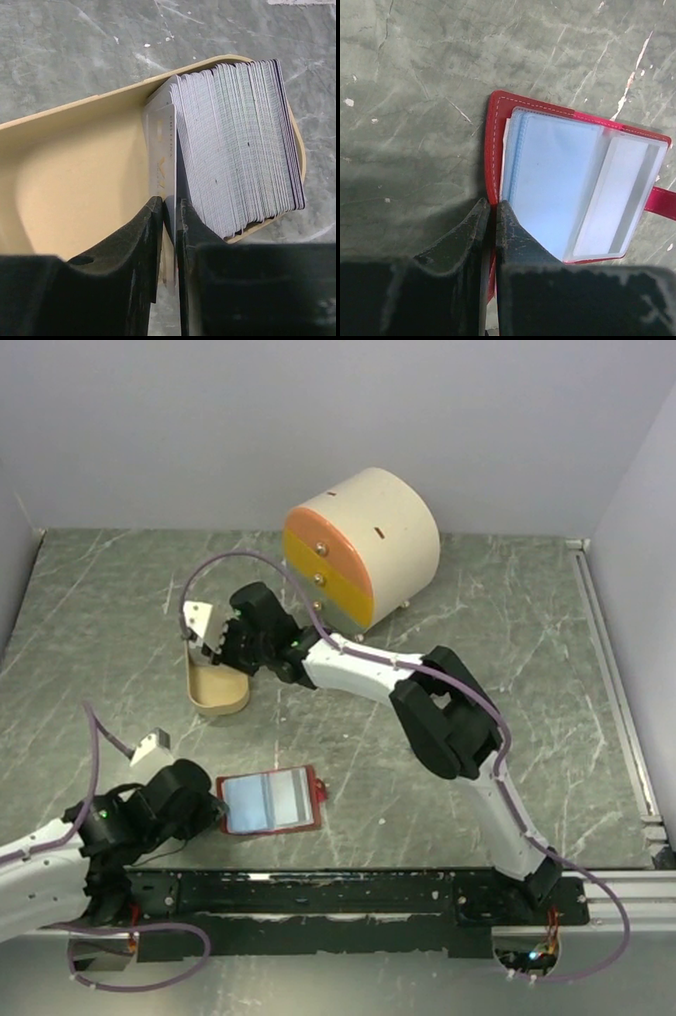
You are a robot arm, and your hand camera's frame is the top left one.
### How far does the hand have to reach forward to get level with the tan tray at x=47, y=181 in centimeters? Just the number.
2.7

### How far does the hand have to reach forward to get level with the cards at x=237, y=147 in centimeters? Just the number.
2.8

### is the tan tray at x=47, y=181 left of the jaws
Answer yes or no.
Yes.

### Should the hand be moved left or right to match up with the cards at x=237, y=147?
right

